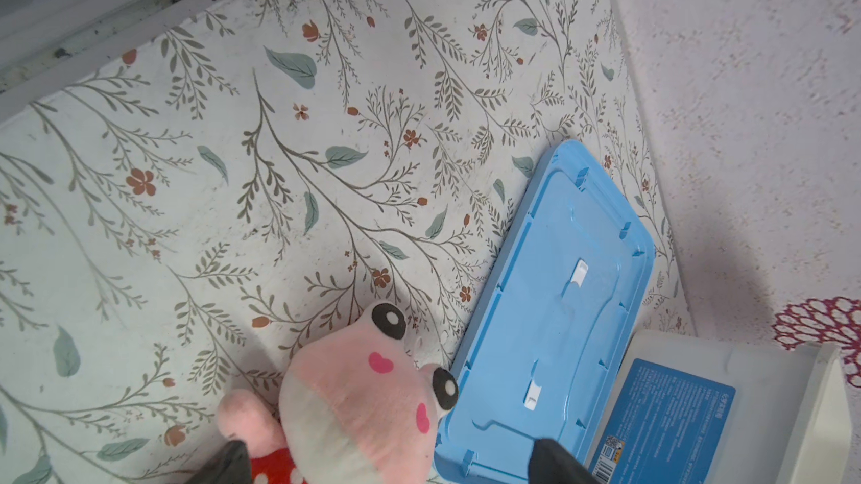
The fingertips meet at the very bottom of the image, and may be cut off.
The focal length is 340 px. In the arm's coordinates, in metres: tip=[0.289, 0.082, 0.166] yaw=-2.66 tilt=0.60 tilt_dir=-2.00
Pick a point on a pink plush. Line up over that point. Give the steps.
Pink plush: at (347, 452)
Spot straight below the gripper: (278, 318)
Gap right in the image ~ 0.019 m
Gap up in the image ~ -0.054 m
Image right, in the arm's axes = (cos(yaw), sin(yaw)) = (cos(-2.66), sin(-2.66)) = (-0.886, -0.463)
Image up, in the arm's axes = (-sin(yaw), cos(yaw)) = (0.463, -0.886)
Move = gap right * image right + gap up * image up = 0.019 * (-0.886, -0.463) + (-0.054) * (0.463, -0.886) = (-0.042, 0.039) m
Target = tip + move = (0.289, 0.082) + (-0.042, 0.039) = (0.247, 0.121) m
Length of the move = sqrt((-0.042)**2 + 0.039**2) = 0.057 m
Lined up to begin with (within 0.02 m)? 0.057 >= 0.02, so no
